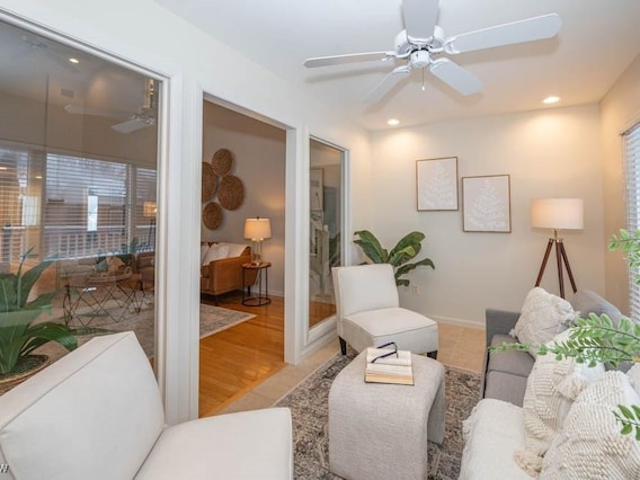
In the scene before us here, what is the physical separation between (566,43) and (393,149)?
2.22 metres

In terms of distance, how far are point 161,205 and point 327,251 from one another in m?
2.24

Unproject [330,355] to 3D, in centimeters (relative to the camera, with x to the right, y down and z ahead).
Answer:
(10, 117, 317)

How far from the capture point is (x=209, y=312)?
4.43 metres

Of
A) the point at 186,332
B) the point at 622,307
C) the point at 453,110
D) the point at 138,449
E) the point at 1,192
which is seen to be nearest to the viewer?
the point at 138,449

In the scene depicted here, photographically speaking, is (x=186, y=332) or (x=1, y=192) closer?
(x=1, y=192)

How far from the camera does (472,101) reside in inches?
133

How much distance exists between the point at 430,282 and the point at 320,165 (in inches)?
83.6

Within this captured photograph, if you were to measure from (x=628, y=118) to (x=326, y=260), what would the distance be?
2902 millimetres

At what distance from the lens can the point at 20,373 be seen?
1314 mm

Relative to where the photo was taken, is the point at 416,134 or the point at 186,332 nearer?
the point at 186,332

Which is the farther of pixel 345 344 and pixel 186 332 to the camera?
pixel 345 344

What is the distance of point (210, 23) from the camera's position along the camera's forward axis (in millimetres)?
1981

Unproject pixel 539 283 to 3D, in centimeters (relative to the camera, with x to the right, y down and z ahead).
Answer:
(233, 47, 346)

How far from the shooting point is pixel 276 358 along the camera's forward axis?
10.0 ft

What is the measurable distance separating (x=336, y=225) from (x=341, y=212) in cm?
19

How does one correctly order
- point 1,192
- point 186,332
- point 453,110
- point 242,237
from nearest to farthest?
point 1,192
point 186,332
point 453,110
point 242,237

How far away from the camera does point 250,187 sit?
5.75m

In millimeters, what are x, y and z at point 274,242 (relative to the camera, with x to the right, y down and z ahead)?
(-830, 54, 5609)

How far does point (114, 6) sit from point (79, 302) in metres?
1.56

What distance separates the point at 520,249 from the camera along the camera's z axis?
374 centimetres

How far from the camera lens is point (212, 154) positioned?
594 centimetres

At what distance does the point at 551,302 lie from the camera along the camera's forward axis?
2.03m
